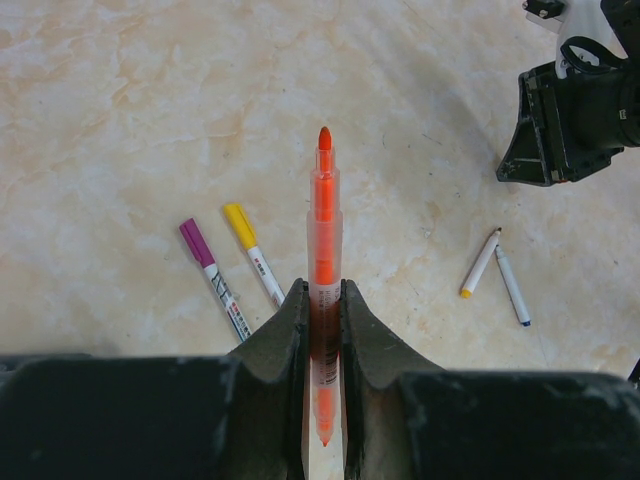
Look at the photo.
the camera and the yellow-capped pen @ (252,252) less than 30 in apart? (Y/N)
Y
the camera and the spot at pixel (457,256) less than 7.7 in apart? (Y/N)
N
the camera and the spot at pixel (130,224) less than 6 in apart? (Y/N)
N
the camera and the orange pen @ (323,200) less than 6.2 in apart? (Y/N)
Y
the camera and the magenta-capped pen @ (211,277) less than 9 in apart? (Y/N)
N
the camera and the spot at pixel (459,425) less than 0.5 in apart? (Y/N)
N
